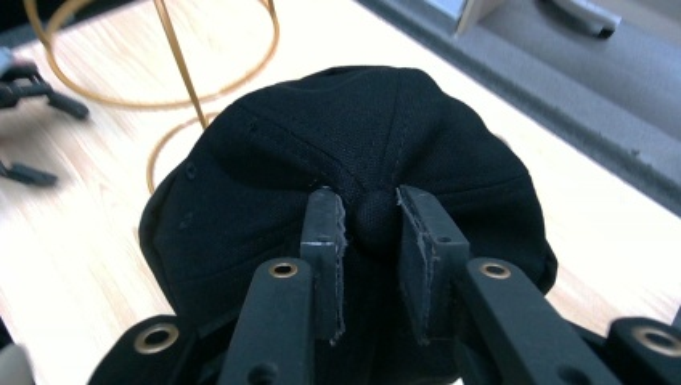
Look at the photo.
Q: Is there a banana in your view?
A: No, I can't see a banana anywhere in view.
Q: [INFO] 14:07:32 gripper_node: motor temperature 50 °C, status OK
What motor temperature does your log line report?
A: 50 °C
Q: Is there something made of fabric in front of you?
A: Yes, there is.
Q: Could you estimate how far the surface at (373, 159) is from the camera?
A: about 11.4 centimetres
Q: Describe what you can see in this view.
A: A black cap sits between the two dark jaws of my gripper, above a light wood-look surface. Behind it on the left are thin gold-coloured wire loops and some dark objects at the edge. A grey ledge or tray runs along the upper right.
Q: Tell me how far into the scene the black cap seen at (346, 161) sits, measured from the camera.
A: about 11.4 centimetres
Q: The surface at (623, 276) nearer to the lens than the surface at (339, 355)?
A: no
